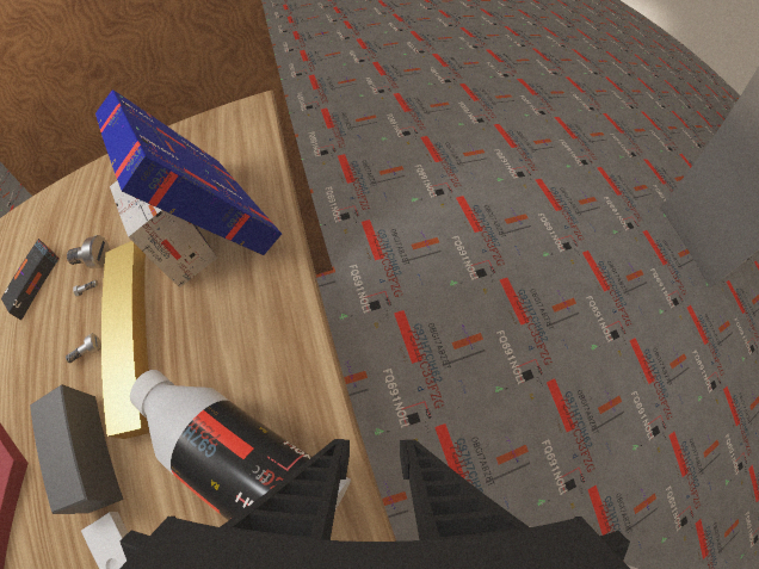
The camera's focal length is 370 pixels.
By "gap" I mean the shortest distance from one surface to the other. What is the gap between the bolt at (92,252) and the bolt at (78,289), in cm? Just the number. 1.1
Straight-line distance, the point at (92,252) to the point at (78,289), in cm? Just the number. 4.1
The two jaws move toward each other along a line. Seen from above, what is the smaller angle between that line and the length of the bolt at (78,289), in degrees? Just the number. 18
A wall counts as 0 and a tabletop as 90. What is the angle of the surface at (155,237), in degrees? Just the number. 0
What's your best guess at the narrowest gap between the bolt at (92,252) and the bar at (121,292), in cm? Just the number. 1.3
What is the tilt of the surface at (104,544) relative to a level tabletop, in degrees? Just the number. 0
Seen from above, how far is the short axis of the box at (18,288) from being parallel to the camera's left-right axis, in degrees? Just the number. 31
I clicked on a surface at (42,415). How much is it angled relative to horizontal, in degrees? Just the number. 0
